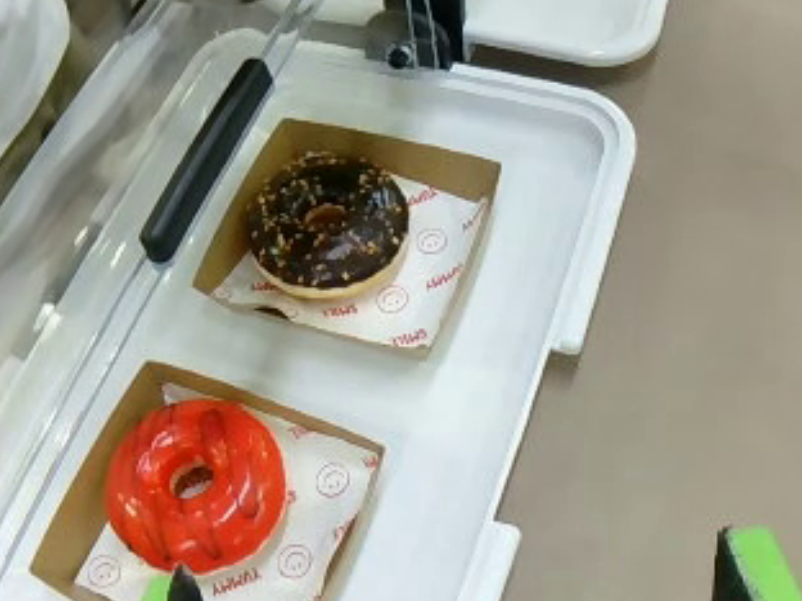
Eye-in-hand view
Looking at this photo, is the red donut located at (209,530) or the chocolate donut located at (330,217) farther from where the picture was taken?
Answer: chocolate donut
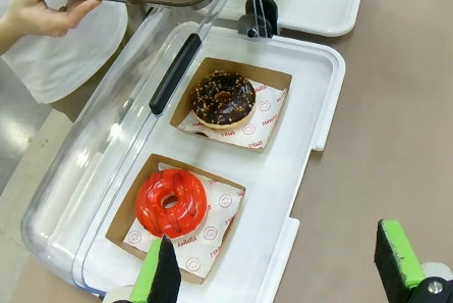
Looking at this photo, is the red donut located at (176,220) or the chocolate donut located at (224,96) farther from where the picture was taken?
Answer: chocolate donut
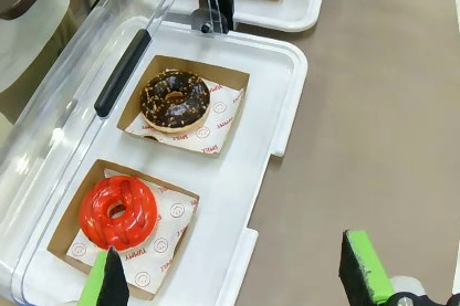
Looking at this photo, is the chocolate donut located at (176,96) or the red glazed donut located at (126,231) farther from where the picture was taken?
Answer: chocolate donut
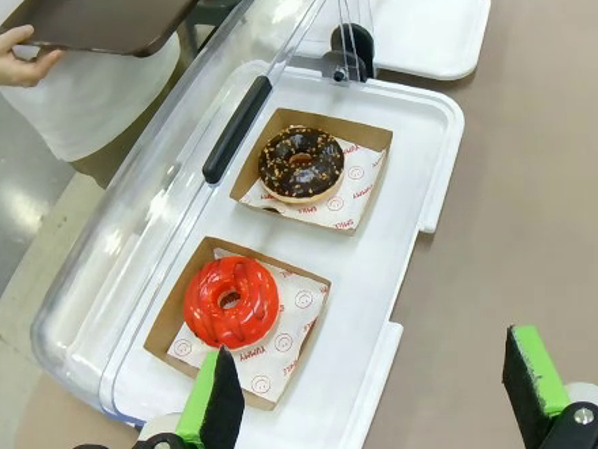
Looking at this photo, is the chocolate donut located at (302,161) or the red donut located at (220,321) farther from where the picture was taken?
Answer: chocolate donut
